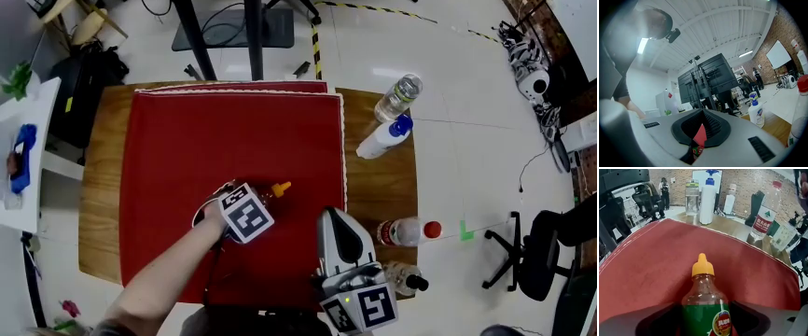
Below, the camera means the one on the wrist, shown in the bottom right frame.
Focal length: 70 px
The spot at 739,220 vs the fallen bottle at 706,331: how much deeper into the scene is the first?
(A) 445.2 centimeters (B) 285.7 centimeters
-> B
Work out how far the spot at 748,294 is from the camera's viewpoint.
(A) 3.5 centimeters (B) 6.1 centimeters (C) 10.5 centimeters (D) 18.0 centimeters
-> C
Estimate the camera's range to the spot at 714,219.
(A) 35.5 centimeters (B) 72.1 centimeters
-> A
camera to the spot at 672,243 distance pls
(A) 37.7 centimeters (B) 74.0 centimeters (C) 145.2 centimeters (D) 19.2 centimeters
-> D
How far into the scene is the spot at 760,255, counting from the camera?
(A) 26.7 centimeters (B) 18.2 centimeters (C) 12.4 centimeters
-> B
